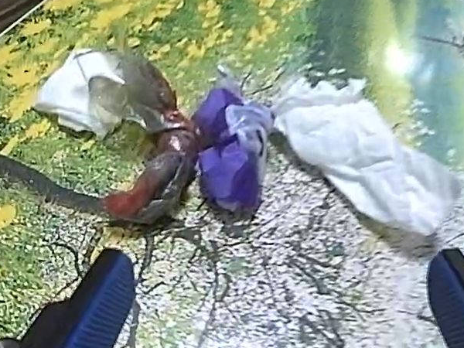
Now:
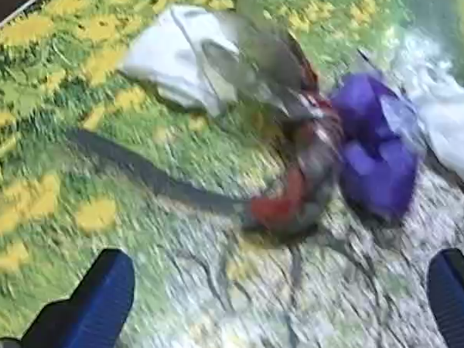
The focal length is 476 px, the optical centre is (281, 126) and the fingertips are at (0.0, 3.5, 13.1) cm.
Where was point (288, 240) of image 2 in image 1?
[143, 230]
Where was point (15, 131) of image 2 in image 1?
out of view
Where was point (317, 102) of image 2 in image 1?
[173, 117]
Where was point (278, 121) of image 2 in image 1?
[147, 136]
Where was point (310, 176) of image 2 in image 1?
[152, 177]
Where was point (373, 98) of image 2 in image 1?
[222, 107]
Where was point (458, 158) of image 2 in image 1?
[315, 153]
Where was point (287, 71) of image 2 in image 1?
[148, 93]
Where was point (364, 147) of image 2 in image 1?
[216, 150]
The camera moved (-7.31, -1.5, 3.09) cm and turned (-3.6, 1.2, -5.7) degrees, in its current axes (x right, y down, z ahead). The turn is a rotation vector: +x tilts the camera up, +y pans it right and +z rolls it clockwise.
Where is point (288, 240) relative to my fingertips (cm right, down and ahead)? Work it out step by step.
Match in image 1: (143, 230)
Lens distortion: small
Without the rotation = (143, 230) rotated by (3.6, -1.2, 5.7) degrees = (126, 185)
Shift in x = 126 - 288 = -162 px
Pixels from centre = 126 - 281 = -155 px
Depth = (focal length * move right - pixels from centre * move ahead) / shift = (476 * (-7.31) - (-155) * 3.09) / (-162) = (-3479.56 - (-478.95)) / (-162) = -3000.61 / (-162) = 18.5 cm
Right of the camera = (x - centre x) * depth / focal length = (288 - 281) * 18.5 / 476 = 0.3 cm
Down from the camera = (y - centre y) * depth / focal length = (240 - 126) * 18.5 / 476 = 4.4 cm
Offset = (right, down, depth) - fingertips = (0.3, 4.4, 18.5) - (0.0, 3.5, 13.1) = (0.3, 0.9, 5.4) cm
Would the fingertips close on that exact spot? no
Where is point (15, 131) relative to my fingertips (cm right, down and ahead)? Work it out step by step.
Match in image 1: out of view, so can't triangulate
Depth by eye ~ 18.3 cm
Right of the camera ~ -11.6 cm
Down from the camera ~ 0.2 cm
Offset = (right, down, depth) - fingertips = (-11.6, 0.2, 18.3) - (0.0, 3.5, 13.1) = (-11.6, -3.3, 5.2) cm
Would the fingertips close on that exact spot? no
